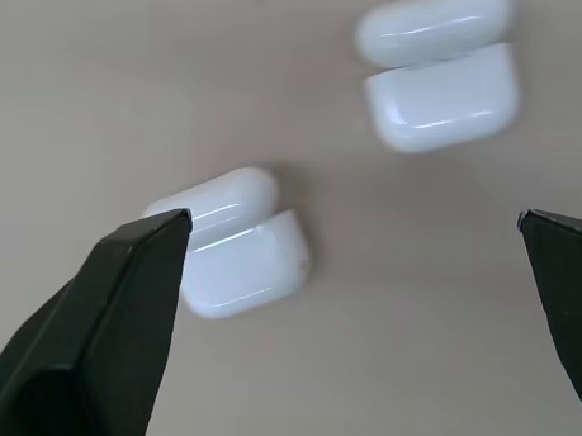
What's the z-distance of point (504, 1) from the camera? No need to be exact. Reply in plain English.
Along the camera's viewing axis, point (504, 1) is 15 cm out.
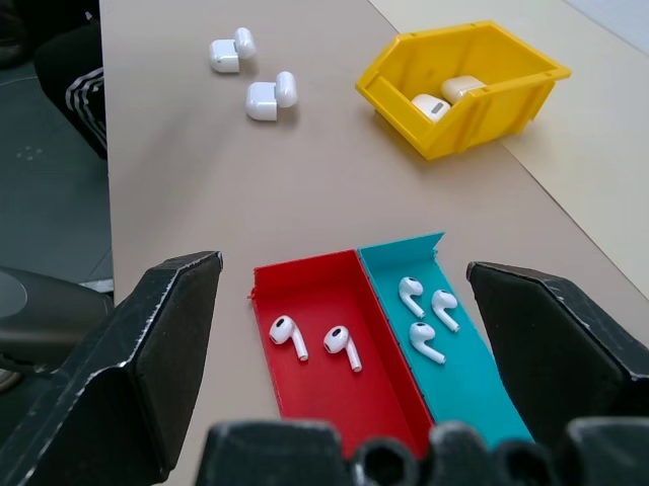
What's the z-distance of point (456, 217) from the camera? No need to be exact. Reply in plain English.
Along the camera's viewing axis, point (456, 217) is 35 cm out.
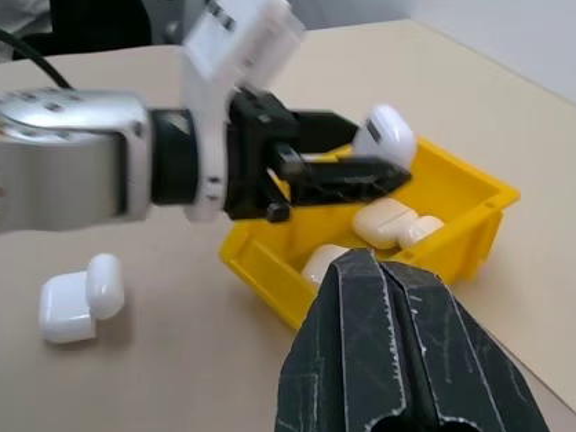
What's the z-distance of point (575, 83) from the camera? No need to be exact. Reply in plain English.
Along the camera's viewing axis, point (575, 83) is 66 cm out.
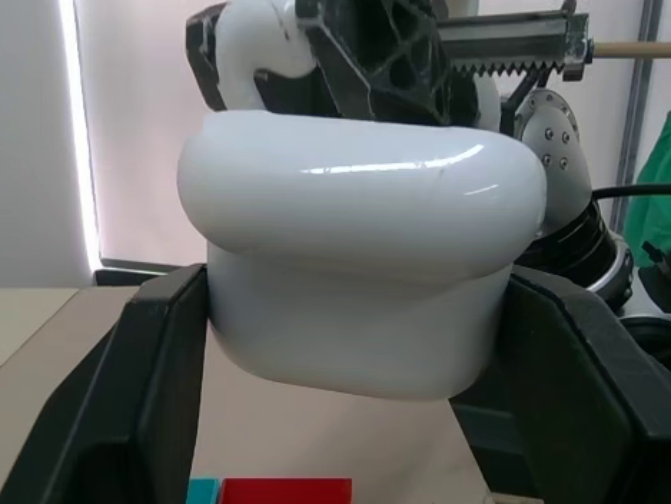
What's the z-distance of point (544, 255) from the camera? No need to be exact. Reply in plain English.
Along the camera's viewing axis, point (544, 255) is 30 cm out.
